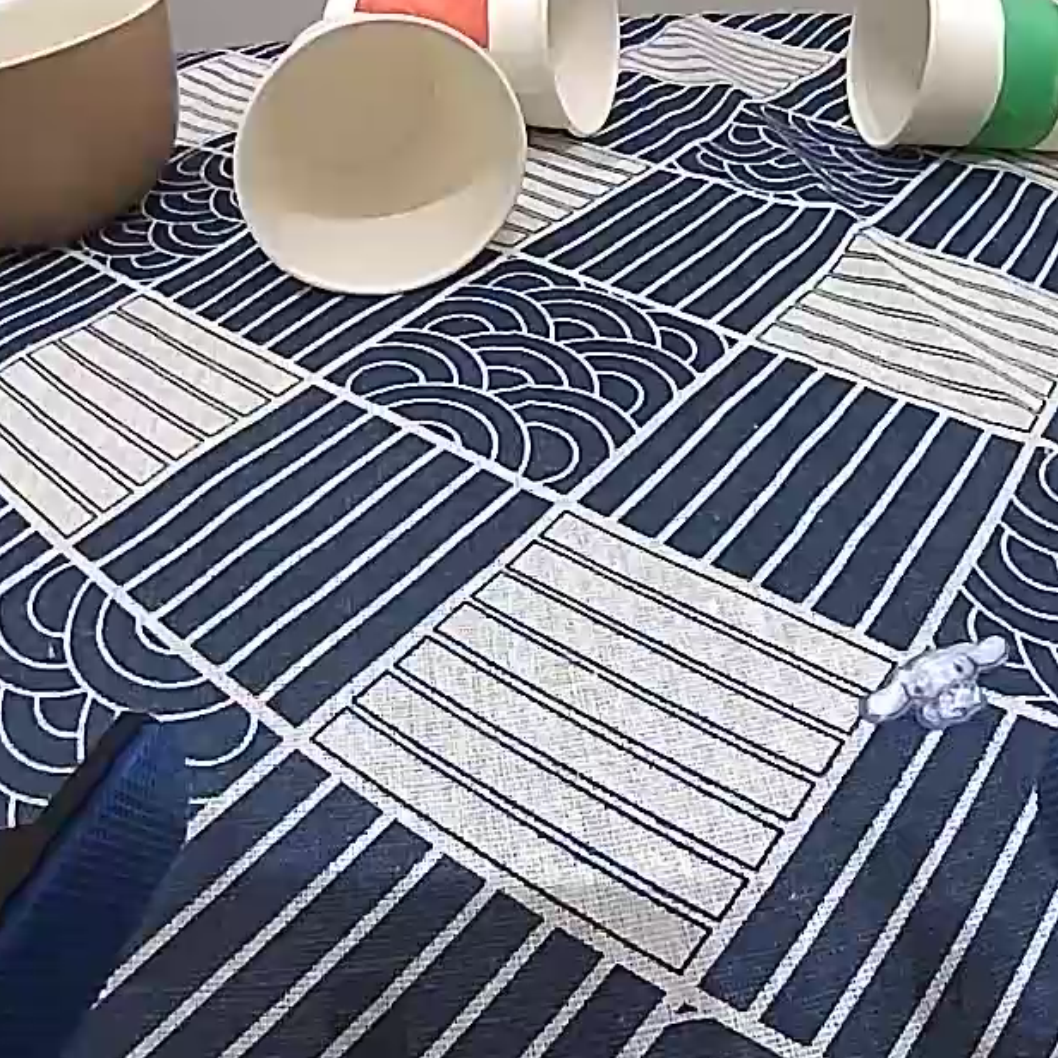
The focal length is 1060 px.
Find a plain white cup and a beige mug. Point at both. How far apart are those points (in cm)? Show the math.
Plain white cup: at (375, 155), depth: about 27.5 cm
Beige mug: at (31, 109), depth: about 26.4 cm
Gap in the image plane: about 10.5 cm
Depth gap = 27.5 - 26.4 = 1.1 cm
Straight-line distance = sqrt(gap in the image plane^2 + depth gap^2) = sqrt(10.5^2 + 1.1^2) = 10.6 cm
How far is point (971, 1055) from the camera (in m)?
0.12
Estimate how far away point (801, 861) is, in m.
0.15
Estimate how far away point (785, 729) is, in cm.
17.2
